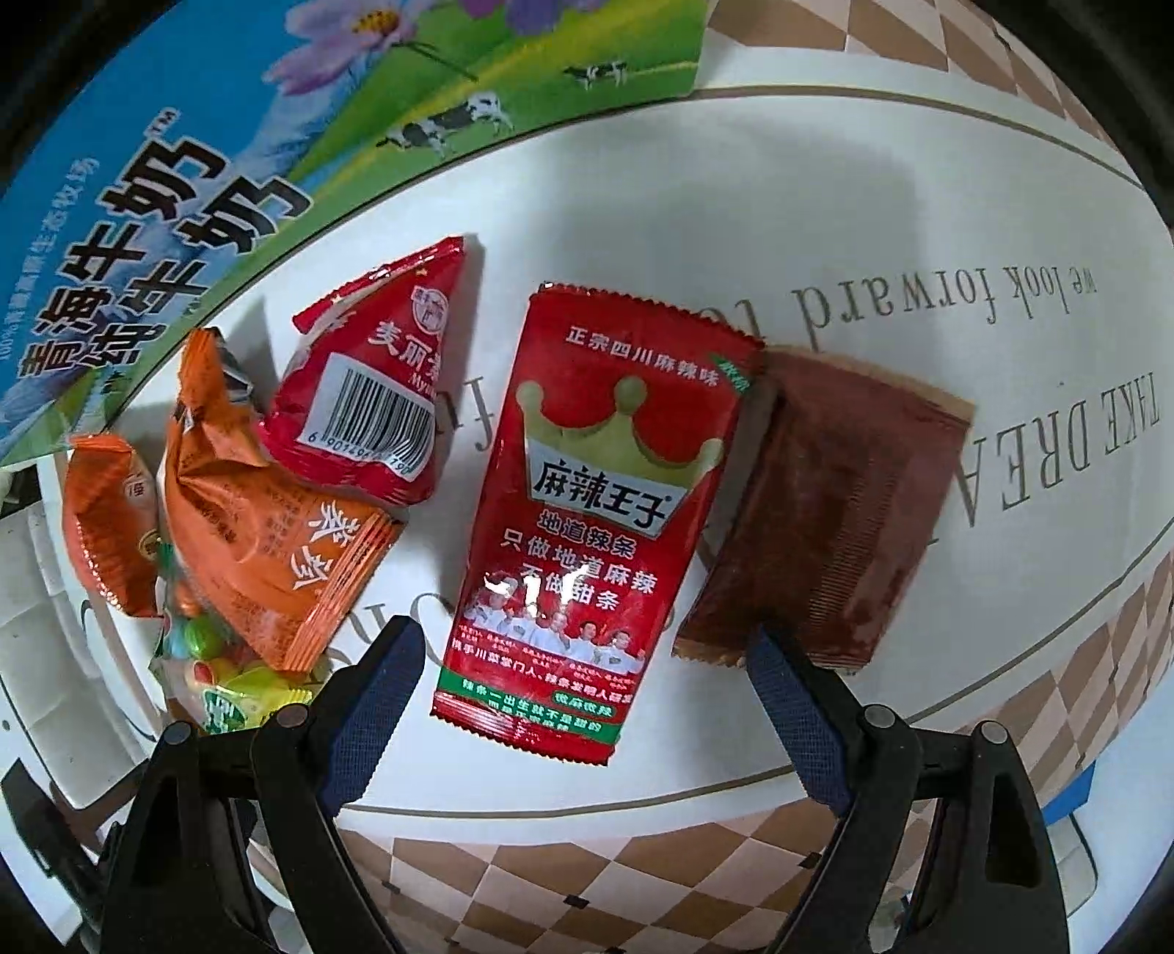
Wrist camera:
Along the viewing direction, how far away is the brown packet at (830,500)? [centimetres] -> 9.7 cm.
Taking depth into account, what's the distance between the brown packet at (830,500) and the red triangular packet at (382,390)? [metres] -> 0.107 m.
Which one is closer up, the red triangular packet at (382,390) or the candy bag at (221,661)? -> The red triangular packet.
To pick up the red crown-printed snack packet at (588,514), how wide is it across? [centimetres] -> 5.2 cm.
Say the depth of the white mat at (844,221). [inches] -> 3.7 in.
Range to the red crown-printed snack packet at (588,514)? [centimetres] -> 10.3 cm.
